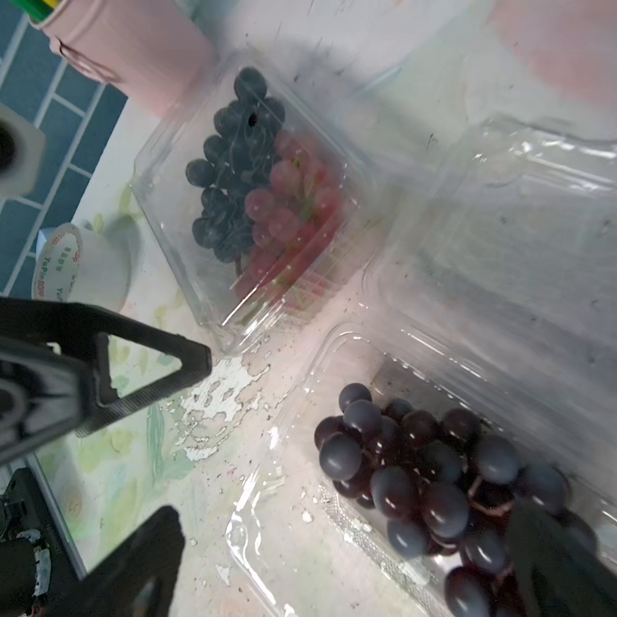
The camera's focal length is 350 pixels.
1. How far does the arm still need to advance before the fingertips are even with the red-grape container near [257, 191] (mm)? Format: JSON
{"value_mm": 153}
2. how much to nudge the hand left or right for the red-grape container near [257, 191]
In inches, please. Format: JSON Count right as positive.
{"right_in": -1.9}
